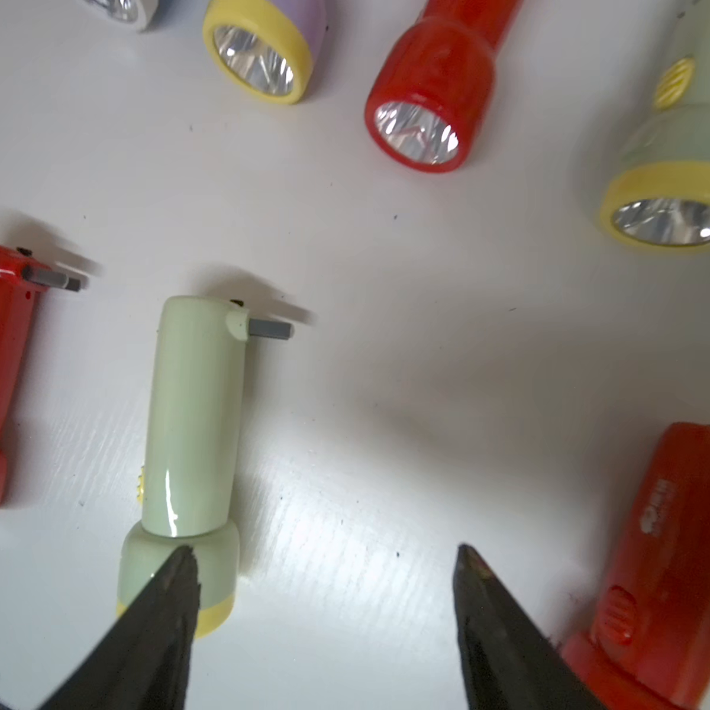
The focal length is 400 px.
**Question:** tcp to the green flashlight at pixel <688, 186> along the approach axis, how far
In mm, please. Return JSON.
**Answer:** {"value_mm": 85}

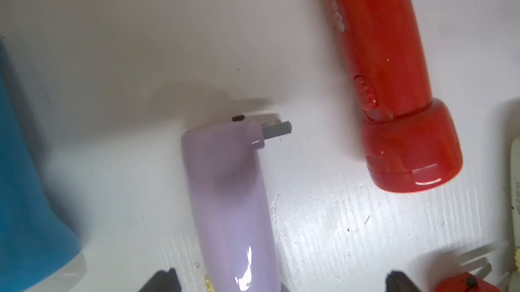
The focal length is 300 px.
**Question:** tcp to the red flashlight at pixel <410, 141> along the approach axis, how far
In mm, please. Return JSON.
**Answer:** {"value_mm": 58}

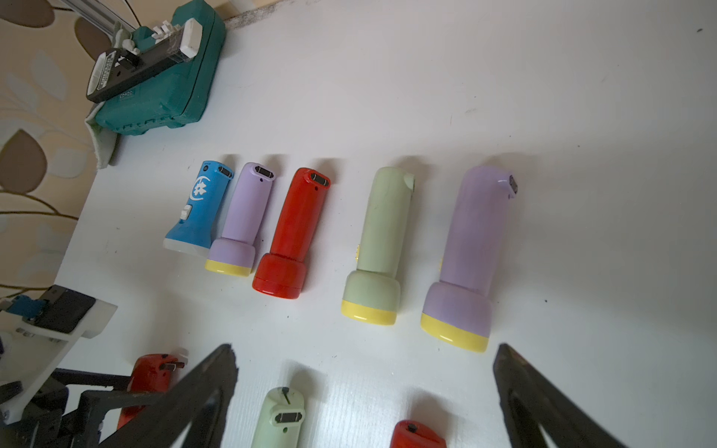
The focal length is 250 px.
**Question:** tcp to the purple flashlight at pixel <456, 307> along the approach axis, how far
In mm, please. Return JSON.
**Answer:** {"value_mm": 65}

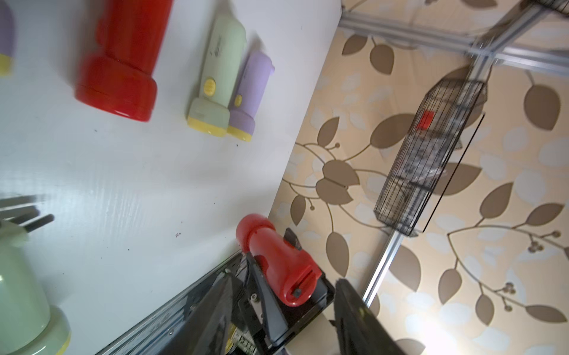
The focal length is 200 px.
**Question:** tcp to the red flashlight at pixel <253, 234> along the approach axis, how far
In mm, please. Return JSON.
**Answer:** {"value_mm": 113}

